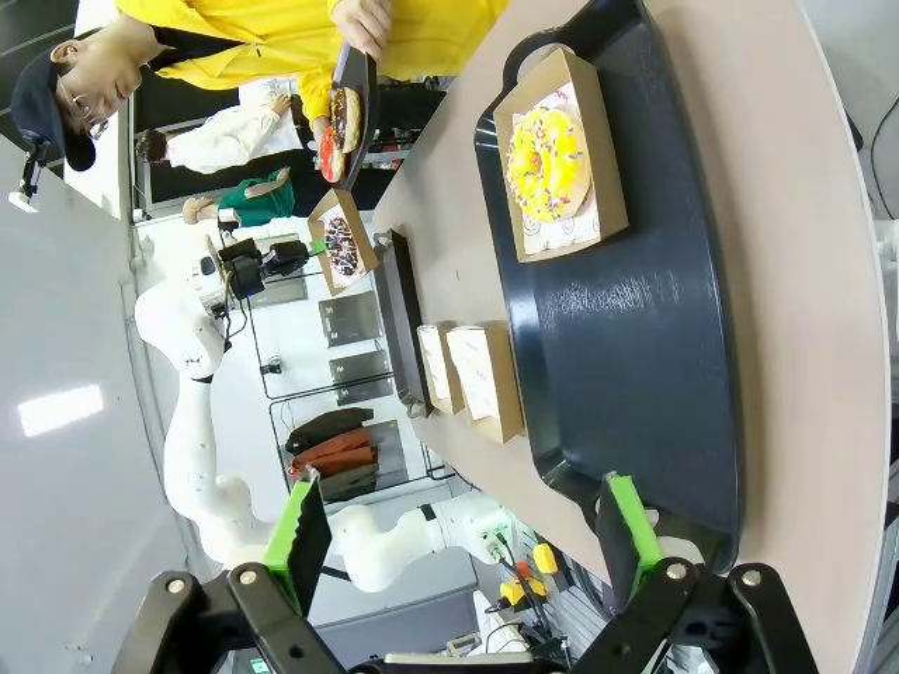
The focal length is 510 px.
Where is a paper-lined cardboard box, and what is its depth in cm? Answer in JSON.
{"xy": [472, 361], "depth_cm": 69.2}
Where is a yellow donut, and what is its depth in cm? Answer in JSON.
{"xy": [548, 172], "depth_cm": 36.2}
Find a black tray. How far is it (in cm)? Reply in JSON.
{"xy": [625, 361], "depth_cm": 38.4}
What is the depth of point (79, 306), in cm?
275.0
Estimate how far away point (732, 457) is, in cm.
28.6
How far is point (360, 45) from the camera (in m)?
0.542
